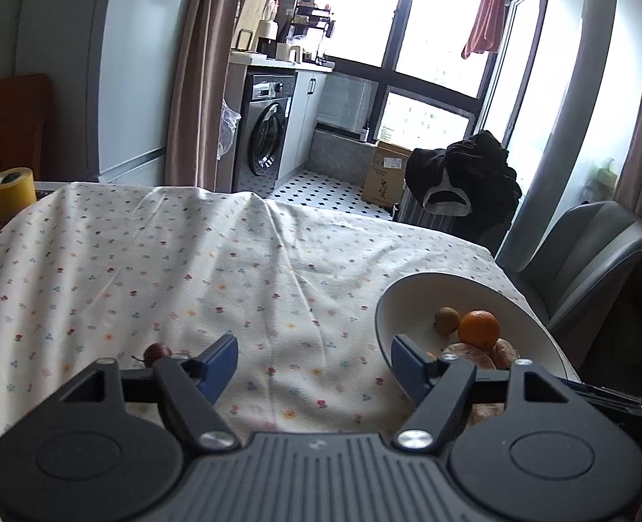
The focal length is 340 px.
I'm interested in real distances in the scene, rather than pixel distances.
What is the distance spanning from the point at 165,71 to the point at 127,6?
0.966ft

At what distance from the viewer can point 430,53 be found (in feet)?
7.148

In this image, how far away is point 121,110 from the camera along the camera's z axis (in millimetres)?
771

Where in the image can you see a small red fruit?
[156, 354]

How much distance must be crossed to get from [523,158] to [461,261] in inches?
52.20

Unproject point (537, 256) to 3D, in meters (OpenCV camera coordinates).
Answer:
(0.805, -0.015, 1.071)

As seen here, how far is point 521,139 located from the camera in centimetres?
145.8

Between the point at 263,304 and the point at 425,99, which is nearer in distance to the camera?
the point at 263,304

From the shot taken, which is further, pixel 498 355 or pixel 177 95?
pixel 177 95

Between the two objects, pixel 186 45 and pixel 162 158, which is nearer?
pixel 186 45

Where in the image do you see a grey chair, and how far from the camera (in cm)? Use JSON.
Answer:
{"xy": [579, 257], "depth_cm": 87.5}

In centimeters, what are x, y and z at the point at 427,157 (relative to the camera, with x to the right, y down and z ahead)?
(39.1, -37.6, 115.8)

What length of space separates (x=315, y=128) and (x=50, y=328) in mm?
2704

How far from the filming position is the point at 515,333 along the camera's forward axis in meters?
0.314

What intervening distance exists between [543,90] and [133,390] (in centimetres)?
184.5

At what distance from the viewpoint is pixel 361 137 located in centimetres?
259.8

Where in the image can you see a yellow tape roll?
(10, 193)

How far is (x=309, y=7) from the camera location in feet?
7.056

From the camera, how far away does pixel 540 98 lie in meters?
1.276

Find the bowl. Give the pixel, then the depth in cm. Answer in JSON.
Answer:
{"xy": [393, 293], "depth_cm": 30.6}

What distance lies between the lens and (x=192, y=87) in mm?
977
